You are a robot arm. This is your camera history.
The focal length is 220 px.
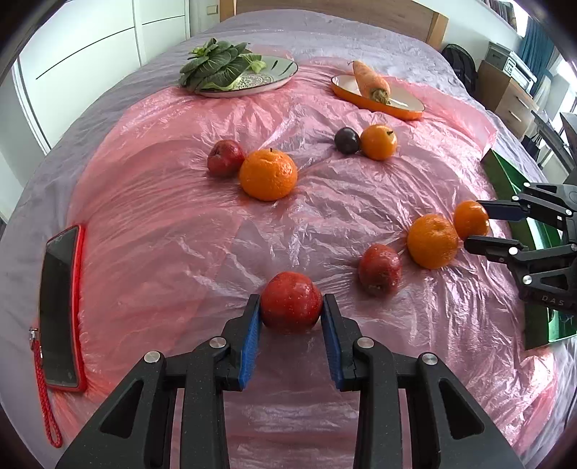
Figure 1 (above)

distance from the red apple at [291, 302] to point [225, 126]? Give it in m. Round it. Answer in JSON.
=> {"answer_m": 0.19}
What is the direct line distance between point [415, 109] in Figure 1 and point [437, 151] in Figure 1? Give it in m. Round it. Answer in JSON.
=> {"answer_m": 0.13}
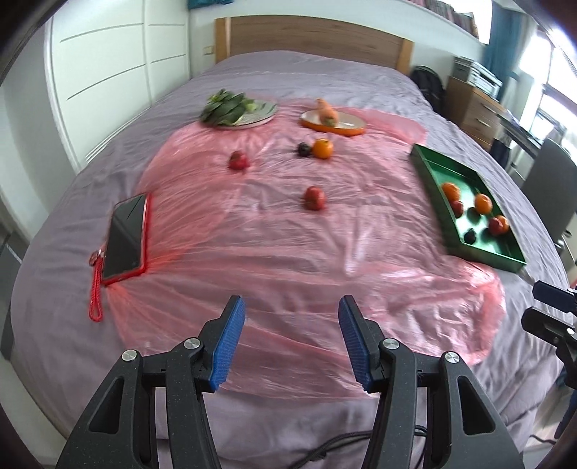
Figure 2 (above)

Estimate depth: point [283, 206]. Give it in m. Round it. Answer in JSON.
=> {"answer_m": 0.29}
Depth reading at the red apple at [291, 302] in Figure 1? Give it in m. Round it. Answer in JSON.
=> {"answer_m": 0.10}
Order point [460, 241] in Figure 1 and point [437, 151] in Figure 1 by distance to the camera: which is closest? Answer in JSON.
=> {"answer": "point [460, 241] in Figure 1"}
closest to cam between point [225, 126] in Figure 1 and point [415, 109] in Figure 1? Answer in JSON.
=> {"answer": "point [225, 126] in Figure 1"}
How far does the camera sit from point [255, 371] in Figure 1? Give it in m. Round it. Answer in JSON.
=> {"answer_m": 0.11}
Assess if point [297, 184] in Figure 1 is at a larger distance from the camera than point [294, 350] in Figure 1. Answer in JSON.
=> {"answer": true}
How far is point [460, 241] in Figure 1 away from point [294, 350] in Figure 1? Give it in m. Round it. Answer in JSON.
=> {"answer_m": 0.17}
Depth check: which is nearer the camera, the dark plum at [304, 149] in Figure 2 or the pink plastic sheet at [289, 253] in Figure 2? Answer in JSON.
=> {"answer": "pink plastic sheet"}
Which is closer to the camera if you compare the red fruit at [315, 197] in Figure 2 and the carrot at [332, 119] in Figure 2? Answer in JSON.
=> {"answer": "red fruit"}
